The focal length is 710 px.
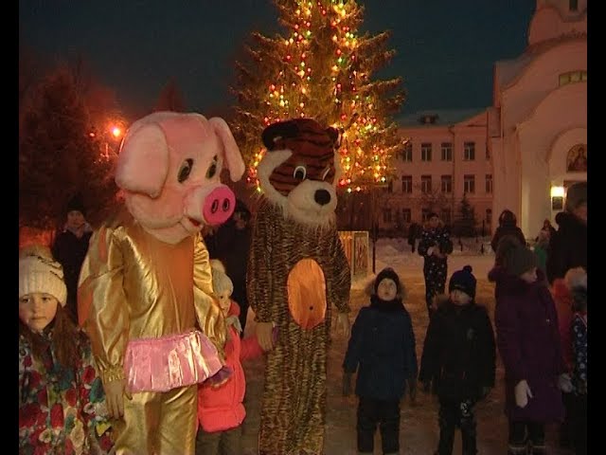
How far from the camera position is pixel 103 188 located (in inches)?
706

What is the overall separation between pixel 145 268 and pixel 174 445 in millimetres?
892

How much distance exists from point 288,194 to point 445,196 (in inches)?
1363

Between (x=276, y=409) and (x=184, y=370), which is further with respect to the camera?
(x=276, y=409)

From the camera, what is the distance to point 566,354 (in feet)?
15.9

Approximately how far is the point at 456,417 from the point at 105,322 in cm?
242

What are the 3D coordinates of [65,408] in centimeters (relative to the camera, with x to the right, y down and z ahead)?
(-117, 89, 350)

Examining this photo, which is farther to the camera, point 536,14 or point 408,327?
point 536,14

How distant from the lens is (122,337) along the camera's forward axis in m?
3.41

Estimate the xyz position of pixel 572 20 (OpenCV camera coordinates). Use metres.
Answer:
(9.46, -7.26, 24.80)

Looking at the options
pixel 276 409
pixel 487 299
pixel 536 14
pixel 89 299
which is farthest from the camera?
pixel 536 14

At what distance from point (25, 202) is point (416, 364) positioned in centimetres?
1270

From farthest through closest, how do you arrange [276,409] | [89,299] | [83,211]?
1. [83,211]
2. [276,409]
3. [89,299]

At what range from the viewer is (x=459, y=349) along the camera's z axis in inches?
180

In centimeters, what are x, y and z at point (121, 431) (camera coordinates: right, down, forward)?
(-88, 99, 342)

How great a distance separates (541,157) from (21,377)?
1995 centimetres

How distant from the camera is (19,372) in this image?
3322 millimetres

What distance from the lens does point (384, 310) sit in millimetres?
4770

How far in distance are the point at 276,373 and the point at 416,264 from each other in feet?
54.7

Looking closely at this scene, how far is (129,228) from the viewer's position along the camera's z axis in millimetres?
3527

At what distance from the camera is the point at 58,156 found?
18.7 meters

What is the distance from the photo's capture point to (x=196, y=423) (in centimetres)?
366

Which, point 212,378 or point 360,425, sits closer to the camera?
point 212,378
